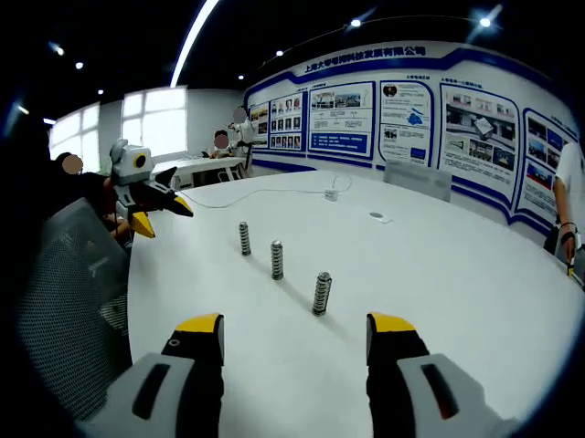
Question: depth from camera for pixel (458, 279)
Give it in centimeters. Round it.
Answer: 25 centimeters

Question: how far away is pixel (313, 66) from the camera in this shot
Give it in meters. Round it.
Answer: 2.29 meters

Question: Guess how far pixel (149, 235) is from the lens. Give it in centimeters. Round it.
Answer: 21 centimeters

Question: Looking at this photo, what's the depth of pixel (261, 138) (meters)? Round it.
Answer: 3.93 meters

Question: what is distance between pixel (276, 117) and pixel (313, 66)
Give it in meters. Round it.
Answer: 1.32 meters

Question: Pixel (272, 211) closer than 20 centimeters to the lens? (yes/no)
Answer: no

